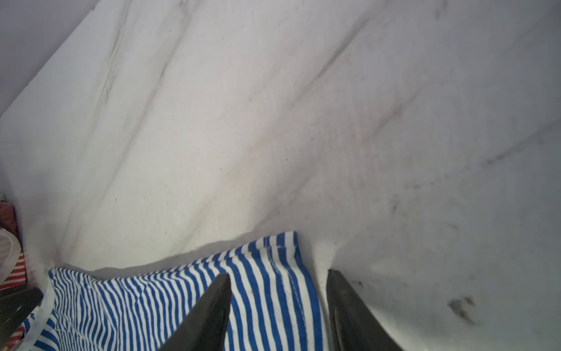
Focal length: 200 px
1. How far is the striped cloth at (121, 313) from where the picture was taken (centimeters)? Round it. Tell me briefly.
The striped cloth at (121, 313) lies at roughly 19 cm from the camera.
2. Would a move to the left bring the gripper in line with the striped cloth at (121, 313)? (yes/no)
yes
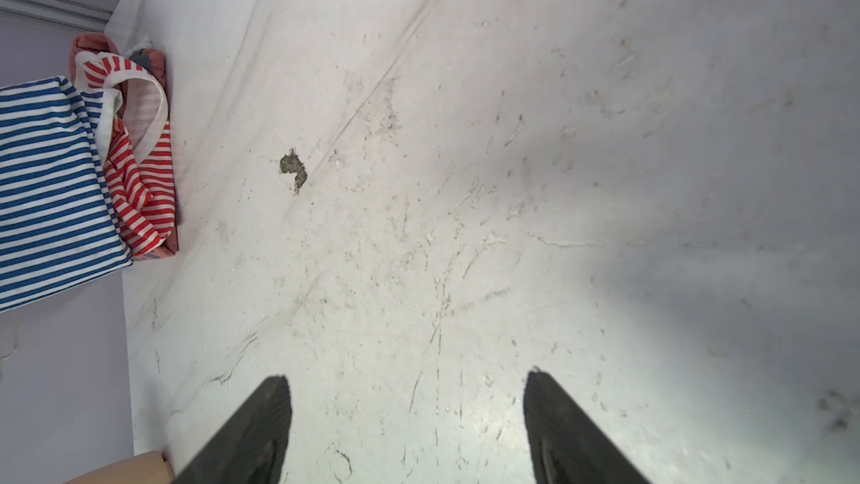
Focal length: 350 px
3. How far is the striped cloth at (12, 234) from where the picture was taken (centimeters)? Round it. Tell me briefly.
The striped cloth at (12, 234) lies at roughly 30 cm from the camera.
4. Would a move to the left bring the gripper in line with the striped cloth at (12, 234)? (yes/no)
yes
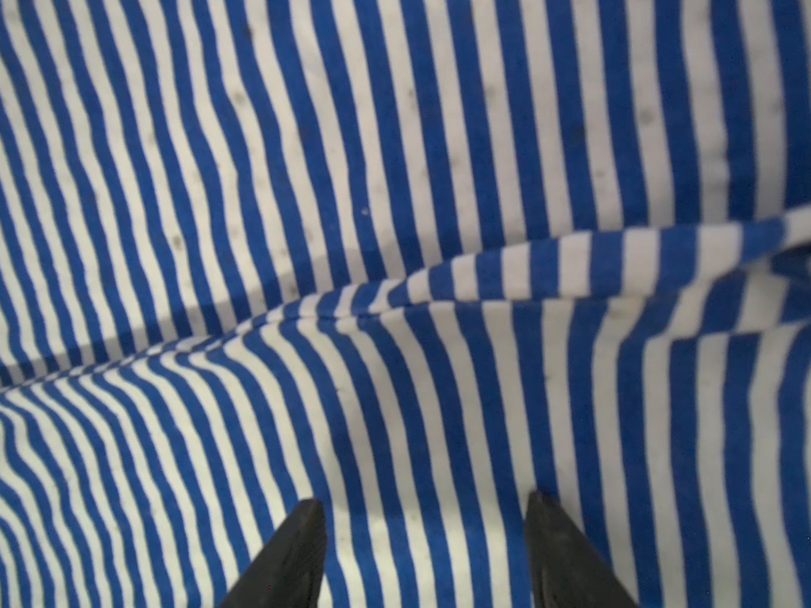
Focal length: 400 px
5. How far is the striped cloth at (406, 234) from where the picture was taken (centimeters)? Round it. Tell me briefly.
The striped cloth at (406, 234) lies at roughly 9 cm from the camera.
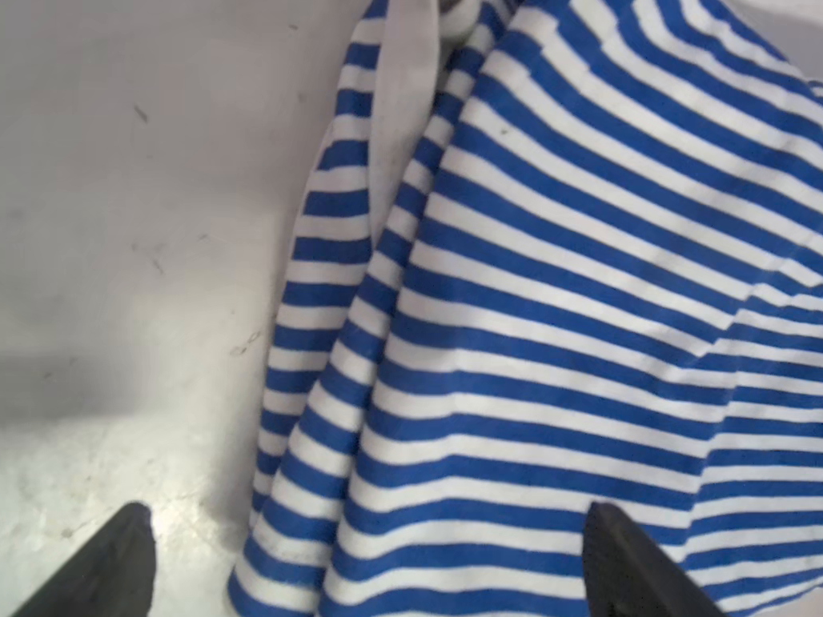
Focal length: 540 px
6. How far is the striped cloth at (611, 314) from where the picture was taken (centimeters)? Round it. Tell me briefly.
The striped cloth at (611, 314) lies at roughly 14 cm from the camera.
